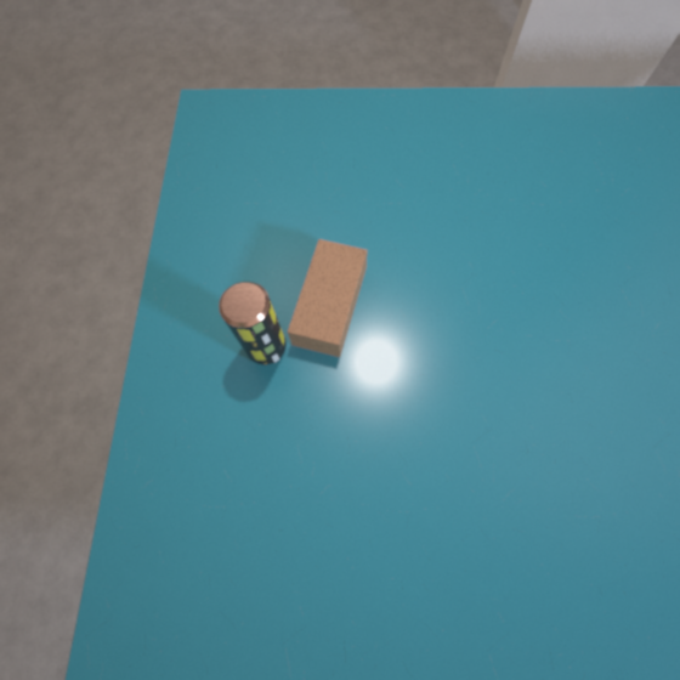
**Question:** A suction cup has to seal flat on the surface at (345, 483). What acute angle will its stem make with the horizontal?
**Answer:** about 90 degrees

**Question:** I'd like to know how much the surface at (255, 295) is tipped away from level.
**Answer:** about 1 degree

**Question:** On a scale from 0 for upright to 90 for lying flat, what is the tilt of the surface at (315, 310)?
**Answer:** about 90 degrees

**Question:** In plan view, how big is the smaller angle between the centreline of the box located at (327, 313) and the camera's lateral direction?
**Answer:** about 75 degrees

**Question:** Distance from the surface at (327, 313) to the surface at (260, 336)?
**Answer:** about 9.7 centimetres

